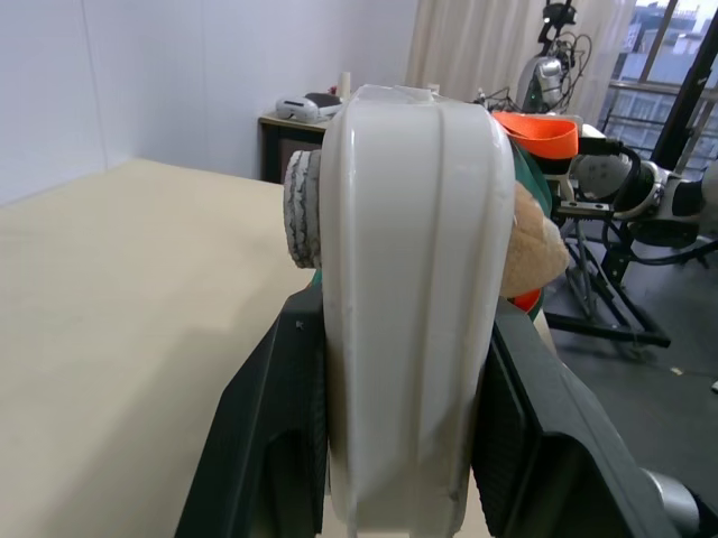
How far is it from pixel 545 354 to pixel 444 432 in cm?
1.9

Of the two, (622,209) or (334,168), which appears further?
(622,209)

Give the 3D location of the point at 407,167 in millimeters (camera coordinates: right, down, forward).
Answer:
(7, -14, 61)

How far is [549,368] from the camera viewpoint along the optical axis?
2.46 inches

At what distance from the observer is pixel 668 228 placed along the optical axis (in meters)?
0.388

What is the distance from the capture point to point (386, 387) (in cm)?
6.5

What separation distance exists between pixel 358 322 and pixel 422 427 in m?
0.019

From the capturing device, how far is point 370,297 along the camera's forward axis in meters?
0.062

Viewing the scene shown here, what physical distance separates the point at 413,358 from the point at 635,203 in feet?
1.294

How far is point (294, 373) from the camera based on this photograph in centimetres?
6.1

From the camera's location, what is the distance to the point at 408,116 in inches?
2.50

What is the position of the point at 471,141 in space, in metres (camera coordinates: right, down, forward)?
(0.016, -0.018, 0.062)

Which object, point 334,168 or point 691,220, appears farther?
point 691,220

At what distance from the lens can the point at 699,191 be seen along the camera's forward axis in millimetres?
377

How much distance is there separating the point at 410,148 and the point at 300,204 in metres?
0.019

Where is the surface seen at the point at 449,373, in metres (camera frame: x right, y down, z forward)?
(0.013, 0.015, 0.064)

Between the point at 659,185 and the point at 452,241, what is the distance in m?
0.403

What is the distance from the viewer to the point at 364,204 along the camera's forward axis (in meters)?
0.061

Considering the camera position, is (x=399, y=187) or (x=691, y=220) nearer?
(x=399, y=187)

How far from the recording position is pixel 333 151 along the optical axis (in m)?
0.063
